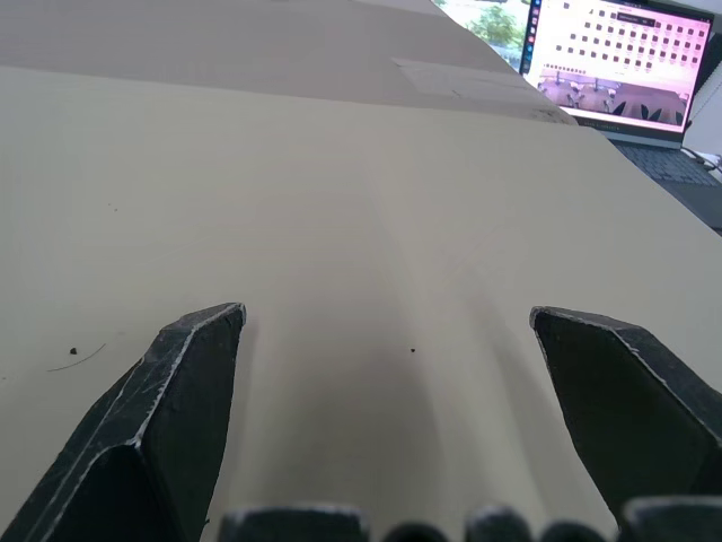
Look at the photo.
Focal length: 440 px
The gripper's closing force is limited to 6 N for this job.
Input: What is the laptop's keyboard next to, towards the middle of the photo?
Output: The keyboard is next to the edge of the pale surface.
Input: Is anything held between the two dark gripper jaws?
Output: No, nothing is.
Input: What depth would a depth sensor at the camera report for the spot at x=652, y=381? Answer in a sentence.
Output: In camera coordinates, the spot at x=652, y=381 has a depth of 6.6 cm.
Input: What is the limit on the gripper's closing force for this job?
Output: The closing force is limited to 6 N.
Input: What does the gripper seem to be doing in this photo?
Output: The open gripper seems to be hovering over a bare pale surface, with nothing held.
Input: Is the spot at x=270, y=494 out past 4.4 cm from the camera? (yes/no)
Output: Yes.
